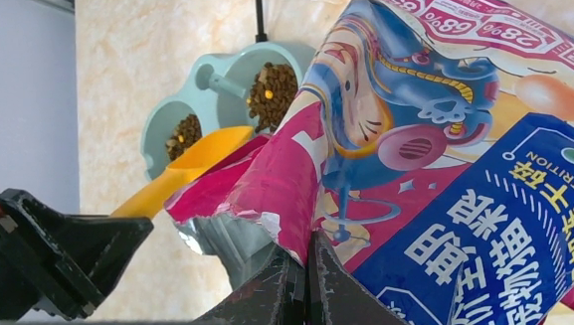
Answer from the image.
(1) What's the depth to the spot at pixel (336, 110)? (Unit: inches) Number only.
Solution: 6.5
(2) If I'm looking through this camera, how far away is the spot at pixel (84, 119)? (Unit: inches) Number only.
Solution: 32.2
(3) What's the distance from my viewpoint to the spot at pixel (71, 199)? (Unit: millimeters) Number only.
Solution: 858
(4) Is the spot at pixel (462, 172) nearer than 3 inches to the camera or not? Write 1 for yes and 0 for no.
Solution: 0
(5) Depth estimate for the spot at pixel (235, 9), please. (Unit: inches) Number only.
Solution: 24.0
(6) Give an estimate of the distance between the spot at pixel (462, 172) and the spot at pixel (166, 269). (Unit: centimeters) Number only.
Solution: 56.5
